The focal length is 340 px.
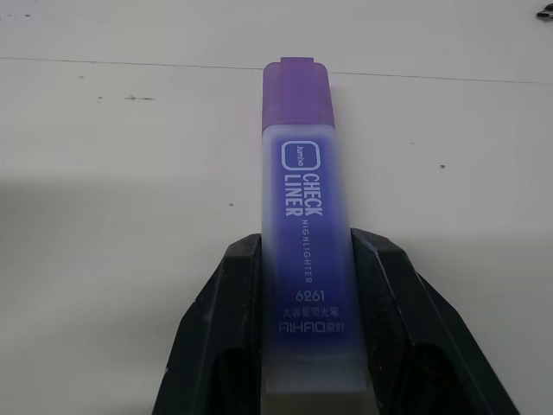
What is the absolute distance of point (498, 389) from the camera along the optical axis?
0.06 m

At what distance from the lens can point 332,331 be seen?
7.9 cm

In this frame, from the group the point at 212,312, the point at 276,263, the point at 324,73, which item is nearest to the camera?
the point at 212,312

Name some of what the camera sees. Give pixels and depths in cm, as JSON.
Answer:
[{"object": "purple marker", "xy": [303, 172], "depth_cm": 10.0}]

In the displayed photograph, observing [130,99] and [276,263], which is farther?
[130,99]

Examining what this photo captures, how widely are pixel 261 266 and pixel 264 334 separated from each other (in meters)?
0.02

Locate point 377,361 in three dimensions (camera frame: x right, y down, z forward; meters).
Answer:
(0.022, 0.032, 0.071)

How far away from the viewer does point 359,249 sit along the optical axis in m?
0.09

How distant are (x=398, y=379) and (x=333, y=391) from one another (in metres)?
0.02

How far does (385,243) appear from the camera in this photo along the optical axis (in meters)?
0.08

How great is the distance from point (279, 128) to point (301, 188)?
2.3cm

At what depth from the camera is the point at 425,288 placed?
6.7cm

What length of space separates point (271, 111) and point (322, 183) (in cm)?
3.2

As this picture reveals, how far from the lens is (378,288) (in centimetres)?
7.1

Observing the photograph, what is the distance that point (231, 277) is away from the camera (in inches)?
2.80

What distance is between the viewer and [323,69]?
0.409 ft

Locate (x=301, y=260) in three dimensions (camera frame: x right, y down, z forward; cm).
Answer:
(0.7, 1.3, 8.6)

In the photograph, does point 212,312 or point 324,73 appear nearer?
point 212,312
